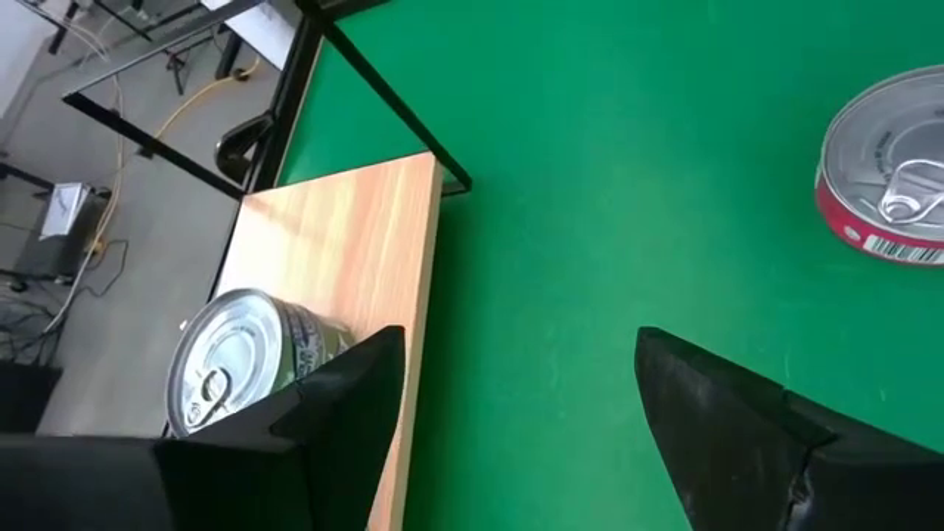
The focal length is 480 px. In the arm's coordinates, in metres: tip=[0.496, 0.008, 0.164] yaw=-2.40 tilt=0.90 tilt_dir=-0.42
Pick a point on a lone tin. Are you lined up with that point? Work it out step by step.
Lone tin: pixel (893, 162)
Where the gripper would land, going straight down: (646, 433)
Gap right in the picture ≈ 0.126 m
Gap up in the picture ≈ 0.100 m
Picture right, in the arm's axes = (cos(yaw), sin(yaw)) = (cos(-2.40), sin(-2.40)) = (-0.737, -0.675)
Picture up, in the arm's axes = (-sin(yaw), cos(yaw)) = (0.675, -0.737)
Move = gap right · picture right + gap up · picture up = 0.126 · (-0.737, -0.675) + 0.100 · (0.675, -0.737) = (-0.025, -0.159) m
Goal = tip + move = (0.496, 0.008) + (-0.025, -0.159) = (0.471, -0.151) m
Length of the move = √((-0.025)² + (-0.159)²) = 0.161 m
Lined up (within 0.02 m)? 0.161 ≥ 0.02, so no
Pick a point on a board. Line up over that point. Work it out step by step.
Board: pixel (339, 244)
Where the gripper would land, going straight down: (646, 433)
Gap right in the picture ≈ -0.178 m
Gap up in the picture ≈ 0.130 m
Picture right, in the arm's axes = (cos(yaw), sin(yaw)) = (cos(-2.40), sin(-2.40)) = (-0.737, -0.675)
Picture up, in the arm's axes = (-sin(yaw), cos(yaw)) = (0.675, -0.737)
Move = gap right · picture right + gap up · picture up = -0.178 · (-0.737, -0.675) + 0.130 · (0.675, -0.737) = (0.219, 0.024) m
Goal = tip + move = (0.496, 0.008) + (0.219, 0.024) = (0.715, 0.032) m
Length of the move = √(0.219² + 0.024²) = 0.220 m
Already lined up (within 0.02 m)? 0.220 ≥ 0.02, so no
